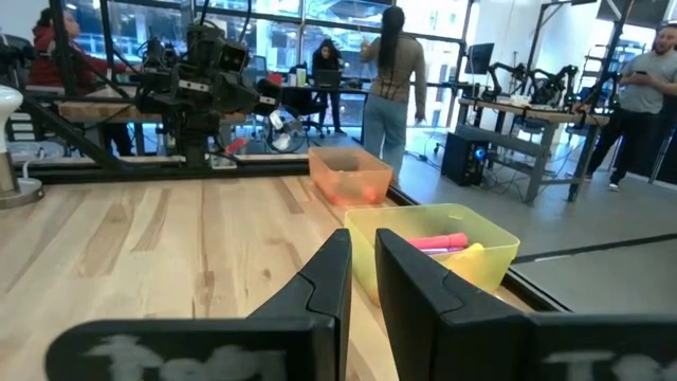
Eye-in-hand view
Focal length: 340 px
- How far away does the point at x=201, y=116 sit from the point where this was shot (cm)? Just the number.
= 66.9
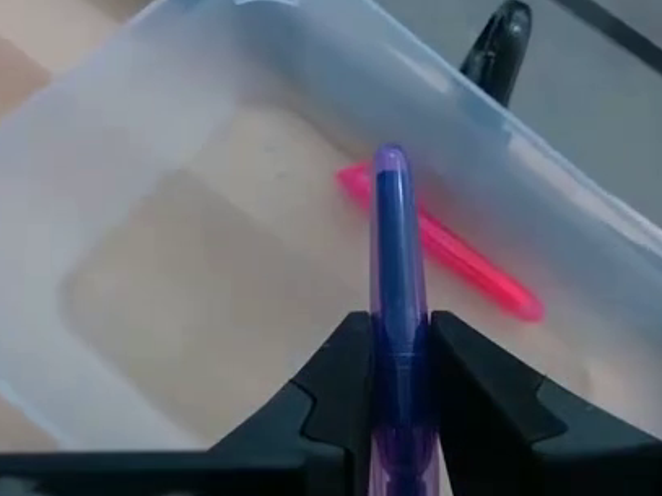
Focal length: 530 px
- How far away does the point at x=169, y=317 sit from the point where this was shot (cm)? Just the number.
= 17.5
